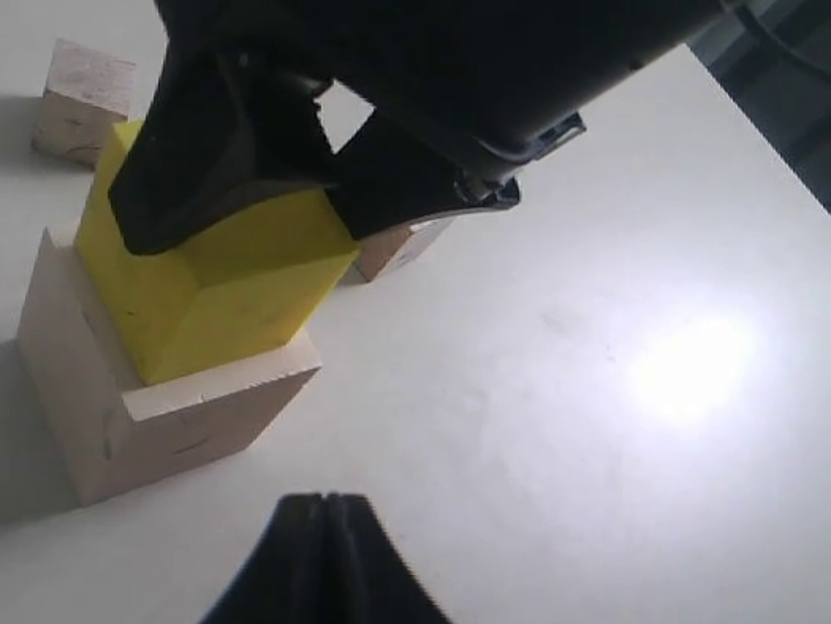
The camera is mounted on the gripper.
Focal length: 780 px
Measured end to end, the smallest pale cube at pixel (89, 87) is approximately 5 cm.
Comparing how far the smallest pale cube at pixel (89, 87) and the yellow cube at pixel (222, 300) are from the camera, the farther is the smallest pale cube.
